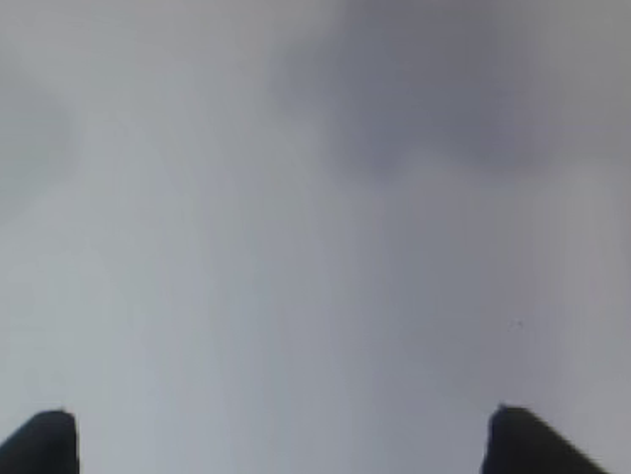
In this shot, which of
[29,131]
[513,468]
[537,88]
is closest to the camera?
[513,468]

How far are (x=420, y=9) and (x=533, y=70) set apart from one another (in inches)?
1.74

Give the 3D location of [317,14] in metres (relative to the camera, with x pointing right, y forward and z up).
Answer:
(0.000, 0.281, 0.075)

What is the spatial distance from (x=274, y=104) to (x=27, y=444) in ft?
0.63

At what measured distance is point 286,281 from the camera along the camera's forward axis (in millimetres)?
282

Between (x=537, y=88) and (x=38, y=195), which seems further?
(x=537, y=88)

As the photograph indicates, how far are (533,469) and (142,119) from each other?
20.4 cm

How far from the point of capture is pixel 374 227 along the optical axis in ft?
0.94

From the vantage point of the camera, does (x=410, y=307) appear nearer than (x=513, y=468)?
No

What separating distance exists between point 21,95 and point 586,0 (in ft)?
0.63

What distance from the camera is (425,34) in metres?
0.29

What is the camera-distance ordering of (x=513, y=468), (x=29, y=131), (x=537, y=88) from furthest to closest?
(x=537, y=88) → (x=29, y=131) → (x=513, y=468)

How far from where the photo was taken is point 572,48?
0.962 ft

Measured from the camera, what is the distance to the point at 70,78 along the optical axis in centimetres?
27.1

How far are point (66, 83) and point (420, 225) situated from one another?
0.13m

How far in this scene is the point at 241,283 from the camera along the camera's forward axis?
0.28m

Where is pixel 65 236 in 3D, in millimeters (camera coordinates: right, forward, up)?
(-83, 272, 0)

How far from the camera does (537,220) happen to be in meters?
0.29

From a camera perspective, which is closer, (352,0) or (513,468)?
(513,468)

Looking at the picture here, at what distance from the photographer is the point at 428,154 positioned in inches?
11.31

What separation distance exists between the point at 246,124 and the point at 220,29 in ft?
0.11

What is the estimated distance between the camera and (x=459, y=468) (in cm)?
29.1

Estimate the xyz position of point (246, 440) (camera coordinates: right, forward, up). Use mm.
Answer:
(-24, 281, -69)
